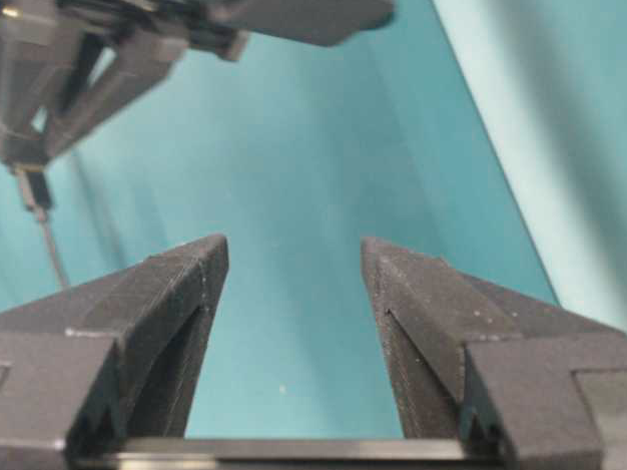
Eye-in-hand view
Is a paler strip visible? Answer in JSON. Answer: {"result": true}
